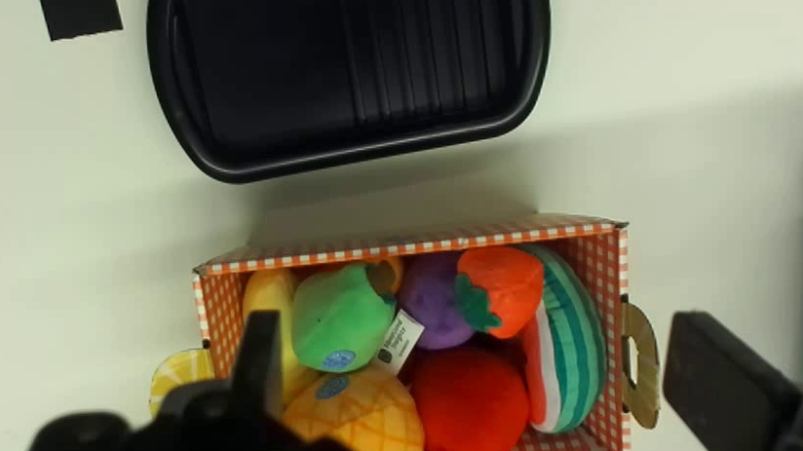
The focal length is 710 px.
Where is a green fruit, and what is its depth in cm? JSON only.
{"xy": [345, 317], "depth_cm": 41.9}
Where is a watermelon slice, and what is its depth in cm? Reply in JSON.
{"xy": [574, 347], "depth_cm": 44.2}
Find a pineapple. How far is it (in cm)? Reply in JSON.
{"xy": [378, 425], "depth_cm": 42.3}
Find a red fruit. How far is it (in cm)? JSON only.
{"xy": [471, 410], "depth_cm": 44.9}
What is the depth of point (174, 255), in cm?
53.2
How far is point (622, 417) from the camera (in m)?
0.457
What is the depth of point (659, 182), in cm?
51.3
